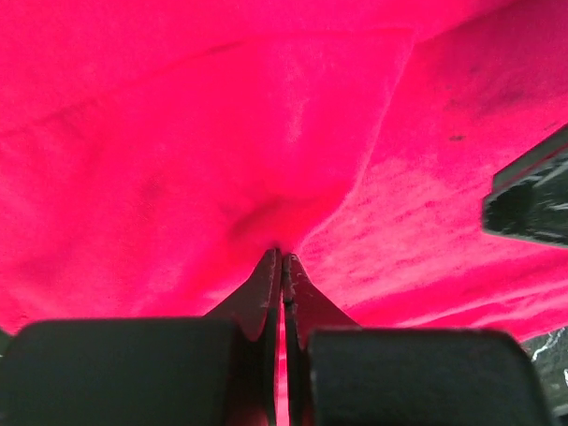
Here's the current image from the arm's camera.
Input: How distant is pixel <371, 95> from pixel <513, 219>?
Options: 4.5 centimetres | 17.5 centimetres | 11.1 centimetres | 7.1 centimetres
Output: 7.1 centimetres
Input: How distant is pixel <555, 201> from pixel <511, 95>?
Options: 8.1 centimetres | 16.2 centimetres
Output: 8.1 centimetres
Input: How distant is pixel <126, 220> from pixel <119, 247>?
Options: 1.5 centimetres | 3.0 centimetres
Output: 1.5 centimetres
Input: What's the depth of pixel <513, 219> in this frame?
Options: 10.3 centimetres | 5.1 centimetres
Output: 10.3 centimetres
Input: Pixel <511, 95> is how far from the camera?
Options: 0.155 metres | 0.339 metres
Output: 0.155 metres
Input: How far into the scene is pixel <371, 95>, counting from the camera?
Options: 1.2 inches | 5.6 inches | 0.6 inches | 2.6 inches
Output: 5.6 inches
